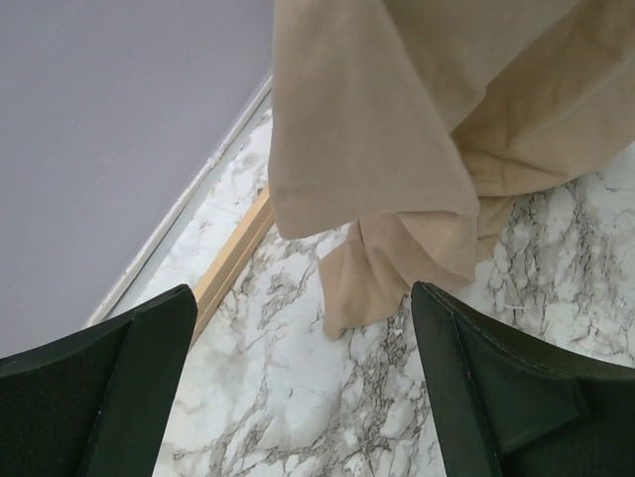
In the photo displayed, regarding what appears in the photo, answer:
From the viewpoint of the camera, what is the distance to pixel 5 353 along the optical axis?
1.332 ft

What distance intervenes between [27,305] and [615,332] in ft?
1.949

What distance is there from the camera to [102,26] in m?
0.377

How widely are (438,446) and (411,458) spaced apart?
27 millimetres

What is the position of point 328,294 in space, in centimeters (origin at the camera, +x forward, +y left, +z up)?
(43.3, -0.9, -5.6)

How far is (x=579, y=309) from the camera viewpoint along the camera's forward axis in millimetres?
380

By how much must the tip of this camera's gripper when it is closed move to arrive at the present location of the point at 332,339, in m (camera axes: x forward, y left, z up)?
(0.264, -0.020, -0.083)

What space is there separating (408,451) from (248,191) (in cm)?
35.7

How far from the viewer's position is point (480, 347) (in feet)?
0.285

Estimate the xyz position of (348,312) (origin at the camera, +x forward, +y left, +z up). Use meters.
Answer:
(0.417, -0.029, -0.073)

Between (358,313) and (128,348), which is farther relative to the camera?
(358,313)

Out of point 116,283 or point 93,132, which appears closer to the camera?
point 93,132

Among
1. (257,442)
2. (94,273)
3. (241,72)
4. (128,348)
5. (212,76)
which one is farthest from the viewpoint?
(241,72)

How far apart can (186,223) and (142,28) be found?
0.230 meters

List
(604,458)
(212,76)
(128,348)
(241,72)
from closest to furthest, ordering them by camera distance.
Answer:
(604,458) < (128,348) < (212,76) < (241,72)

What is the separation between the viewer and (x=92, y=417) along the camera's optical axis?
0.081m

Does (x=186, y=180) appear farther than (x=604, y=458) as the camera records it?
Yes

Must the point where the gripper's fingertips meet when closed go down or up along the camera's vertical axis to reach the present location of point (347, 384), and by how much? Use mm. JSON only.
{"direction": "down", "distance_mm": 123}

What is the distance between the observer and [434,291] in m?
0.129

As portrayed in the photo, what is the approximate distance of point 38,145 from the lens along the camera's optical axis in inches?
14.38

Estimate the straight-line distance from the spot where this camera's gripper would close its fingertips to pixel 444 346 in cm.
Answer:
5.8

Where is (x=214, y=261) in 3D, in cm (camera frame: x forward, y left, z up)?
(43.1, 11.8, -2.0)

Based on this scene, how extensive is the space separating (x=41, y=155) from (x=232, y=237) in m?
0.199

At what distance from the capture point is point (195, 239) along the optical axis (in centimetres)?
50.4

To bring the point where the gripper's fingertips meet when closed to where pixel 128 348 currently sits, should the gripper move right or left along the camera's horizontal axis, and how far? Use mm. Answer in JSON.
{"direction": "left", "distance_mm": 40}

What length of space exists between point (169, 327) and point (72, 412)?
0.047 meters

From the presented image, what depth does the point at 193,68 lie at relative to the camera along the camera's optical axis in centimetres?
49.1
